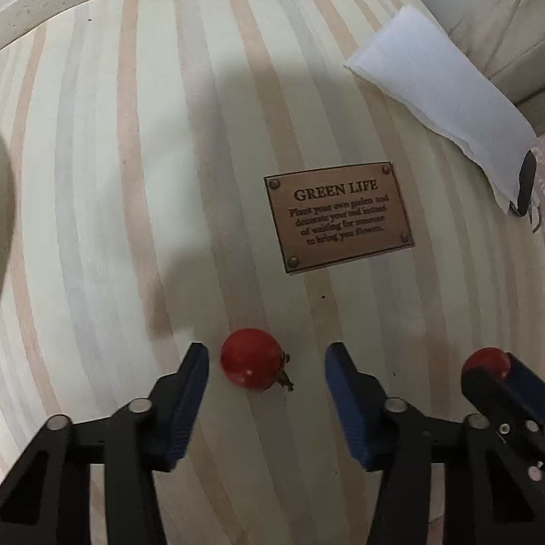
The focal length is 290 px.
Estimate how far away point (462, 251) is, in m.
0.151
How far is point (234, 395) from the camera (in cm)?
13.4
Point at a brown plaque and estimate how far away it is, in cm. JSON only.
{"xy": [335, 214], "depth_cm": 14.2}
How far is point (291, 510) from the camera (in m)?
0.135
